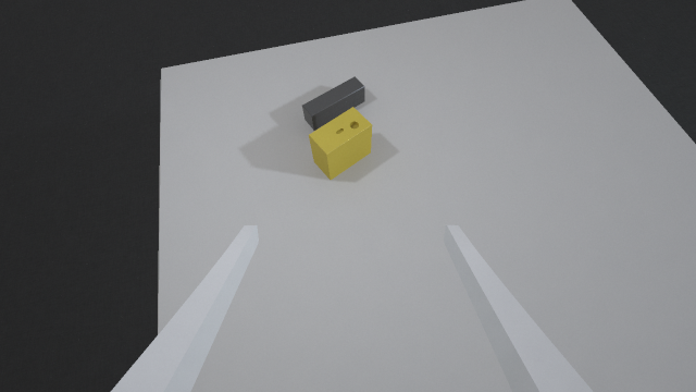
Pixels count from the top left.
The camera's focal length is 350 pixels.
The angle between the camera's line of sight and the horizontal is 62°.
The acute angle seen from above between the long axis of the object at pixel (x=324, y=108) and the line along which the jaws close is 36°.
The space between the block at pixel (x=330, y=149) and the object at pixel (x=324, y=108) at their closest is 0.038 m.
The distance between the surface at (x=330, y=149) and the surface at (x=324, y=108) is 0.087 m.
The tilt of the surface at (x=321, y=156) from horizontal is 89°.
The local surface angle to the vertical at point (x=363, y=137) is 1°.
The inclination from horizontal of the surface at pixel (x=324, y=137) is 0°.
